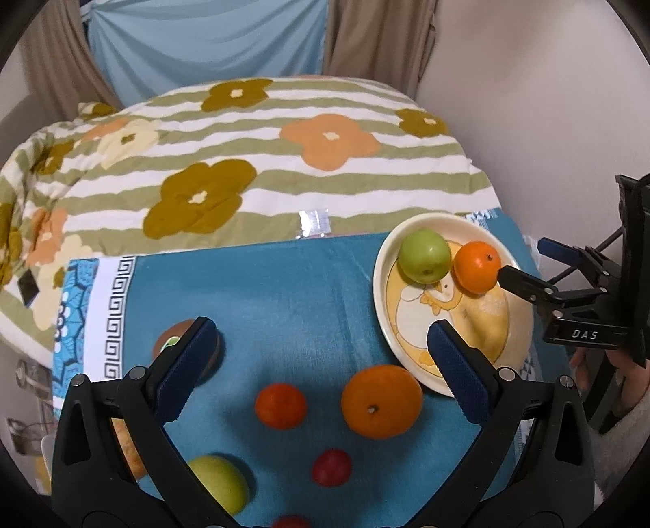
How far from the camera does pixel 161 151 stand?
61.0 cm

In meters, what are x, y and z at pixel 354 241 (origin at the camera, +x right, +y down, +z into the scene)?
(0.035, -0.008, 0.277)

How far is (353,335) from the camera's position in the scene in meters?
0.216

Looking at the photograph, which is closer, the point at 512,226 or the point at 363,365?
the point at 363,365

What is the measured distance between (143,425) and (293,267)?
8.43 inches

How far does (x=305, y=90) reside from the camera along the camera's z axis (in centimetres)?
82.0

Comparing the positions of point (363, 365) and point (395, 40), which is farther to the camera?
point (395, 40)

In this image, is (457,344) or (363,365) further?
(363,365)

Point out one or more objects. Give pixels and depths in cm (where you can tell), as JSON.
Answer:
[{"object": "cloth", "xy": [284, 293], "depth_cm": 23.4}, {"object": "red fruit", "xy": [331, 467]}]

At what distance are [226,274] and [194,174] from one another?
17.80 inches

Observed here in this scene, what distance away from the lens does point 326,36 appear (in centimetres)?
93.0

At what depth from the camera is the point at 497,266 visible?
8.50 inches

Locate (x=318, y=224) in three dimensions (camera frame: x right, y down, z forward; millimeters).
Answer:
(-10, -50, 514)

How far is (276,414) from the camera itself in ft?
0.484

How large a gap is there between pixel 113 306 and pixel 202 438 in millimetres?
166

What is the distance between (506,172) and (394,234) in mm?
825

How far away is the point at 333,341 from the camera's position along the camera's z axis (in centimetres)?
21.2

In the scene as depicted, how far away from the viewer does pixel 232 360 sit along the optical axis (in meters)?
0.192
